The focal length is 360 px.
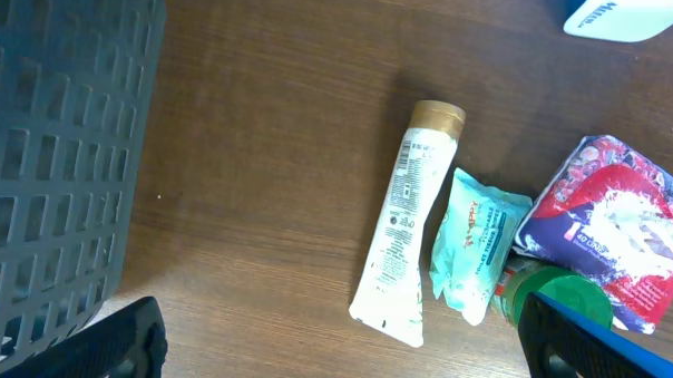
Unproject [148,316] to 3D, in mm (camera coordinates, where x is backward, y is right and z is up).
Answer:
(-93, -48, -33)

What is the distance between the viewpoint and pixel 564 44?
0.36m

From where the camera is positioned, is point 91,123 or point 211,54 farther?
point 211,54

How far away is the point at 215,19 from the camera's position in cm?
36.3

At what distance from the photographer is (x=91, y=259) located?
0.29m

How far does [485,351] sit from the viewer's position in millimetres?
356

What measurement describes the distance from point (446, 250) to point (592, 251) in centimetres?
11.8

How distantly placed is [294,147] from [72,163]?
180 mm

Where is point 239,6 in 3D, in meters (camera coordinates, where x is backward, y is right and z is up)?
(-0.363, -0.098, 0.184)

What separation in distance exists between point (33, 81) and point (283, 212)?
214mm

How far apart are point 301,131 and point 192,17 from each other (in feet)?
0.52

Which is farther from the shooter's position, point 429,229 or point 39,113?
point 429,229

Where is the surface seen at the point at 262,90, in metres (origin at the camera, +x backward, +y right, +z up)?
(-0.362, -0.074, 0.098)

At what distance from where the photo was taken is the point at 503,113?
358 millimetres

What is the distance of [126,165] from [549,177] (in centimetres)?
40.4

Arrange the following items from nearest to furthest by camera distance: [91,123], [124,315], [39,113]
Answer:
1. [124,315]
2. [39,113]
3. [91,123]

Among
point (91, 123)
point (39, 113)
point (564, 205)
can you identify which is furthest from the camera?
point (564, 205)

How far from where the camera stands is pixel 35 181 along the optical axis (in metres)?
0.21

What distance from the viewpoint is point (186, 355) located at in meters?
0.36

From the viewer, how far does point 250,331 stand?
0.36 metres

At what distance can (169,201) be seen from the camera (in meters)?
0.36

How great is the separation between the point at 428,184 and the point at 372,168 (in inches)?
2.62
